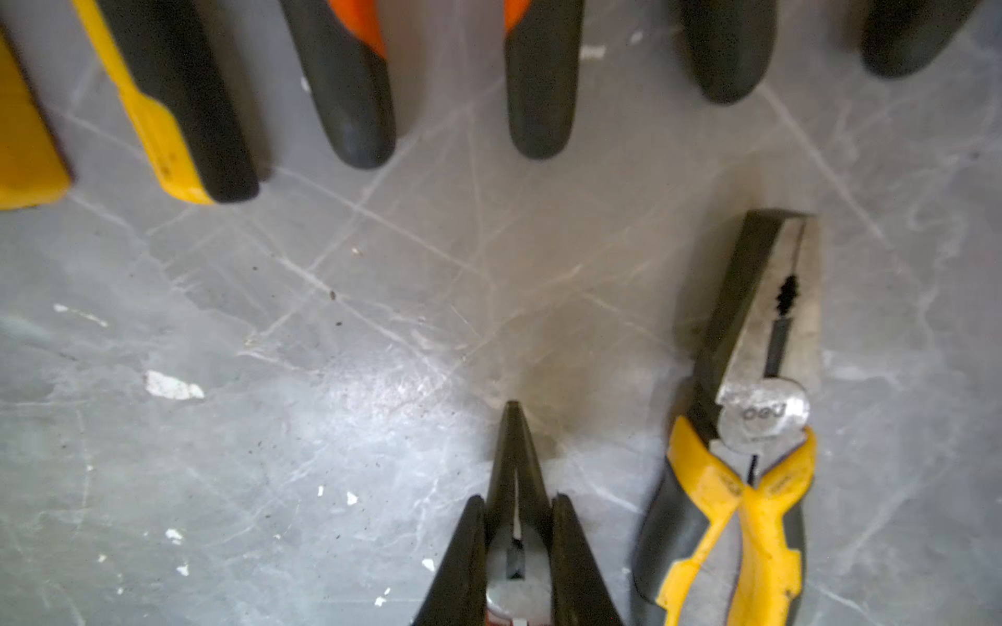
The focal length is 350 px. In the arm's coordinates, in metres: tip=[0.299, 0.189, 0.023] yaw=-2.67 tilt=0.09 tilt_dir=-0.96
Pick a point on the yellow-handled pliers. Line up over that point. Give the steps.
Yellow-handled pliers: at (742, 440)
Going straight down, the gripper lands at: (513, 515)
Gap right in the picture ≈ 0.057 m
Gap up in the picture ≈ 0.022 m
Picture right, in the arm's axes = (cos(yaw), sin(yaw)) = (cos(-2.67), sin(-2.67)) = (-0.891, -0.454)
Picture up, in the arm's axes = (-sin(yaw), cos(yaw)) = (0.454, -0.891)
Move = gap right * picture right + gap up * picture up = 0.057 * (-0.891, -0.454) + 0.022 * (0.454, -0.891) = (-0.041, -0.045) m
New position = tip + move = (0.299, 0.189) + (-0.041, -0.045) = (0.258, 0.144) m
Distance to move = sqrt((-0.041)^2 + (-0.045)^2) = 0.061 m
Already lined up (within 0.02 m)? 0.061 >= 0.02, so no
